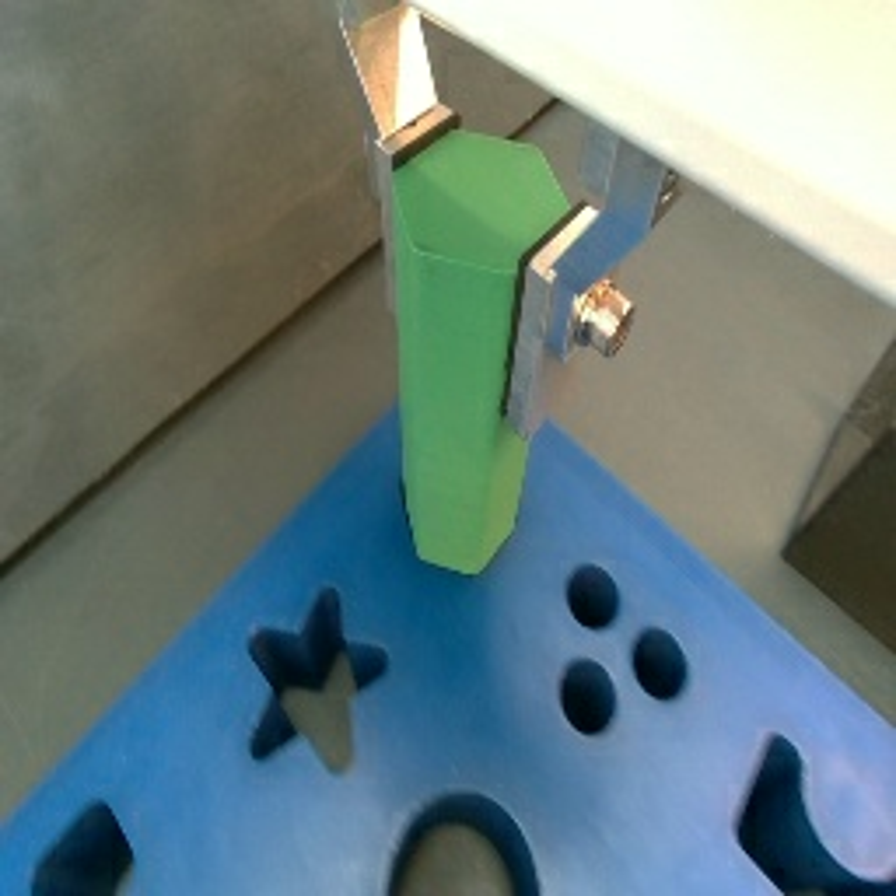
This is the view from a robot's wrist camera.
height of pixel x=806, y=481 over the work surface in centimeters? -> It's 0.0 centimetres up.
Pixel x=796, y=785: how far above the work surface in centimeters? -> It's 4.6 centimetres up.
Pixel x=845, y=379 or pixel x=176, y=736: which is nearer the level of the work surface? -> Pixel x=845, y=379 is lower.
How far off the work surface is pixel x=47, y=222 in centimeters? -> Its height is 7.0 centimetres.
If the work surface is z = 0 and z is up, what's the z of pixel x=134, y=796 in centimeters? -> It's 4.9 centimetres up.
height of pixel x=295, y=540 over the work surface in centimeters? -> It's 4.8 centimetres up.
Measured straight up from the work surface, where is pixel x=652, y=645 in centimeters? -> Its height is 4.2 centimetres.
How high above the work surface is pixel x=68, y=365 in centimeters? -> It's 3.7 centimetres up.
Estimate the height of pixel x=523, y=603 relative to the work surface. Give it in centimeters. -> It's 4.9 centimetres up.
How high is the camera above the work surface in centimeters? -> It's 22.3 centimetres up.
